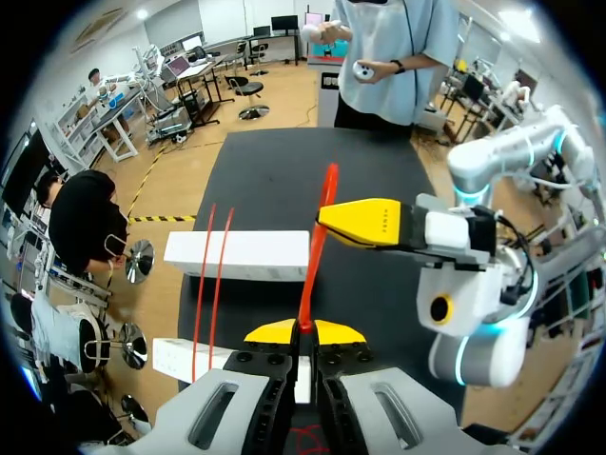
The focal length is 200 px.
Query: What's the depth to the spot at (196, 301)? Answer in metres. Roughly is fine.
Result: 0.38 m
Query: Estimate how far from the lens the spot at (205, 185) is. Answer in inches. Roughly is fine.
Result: 63 in
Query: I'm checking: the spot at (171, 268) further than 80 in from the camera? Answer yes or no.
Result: no
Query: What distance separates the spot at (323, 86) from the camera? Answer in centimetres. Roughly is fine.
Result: 130 cm
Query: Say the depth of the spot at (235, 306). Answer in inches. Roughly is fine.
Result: 15 in
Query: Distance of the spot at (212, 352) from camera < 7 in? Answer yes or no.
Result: no
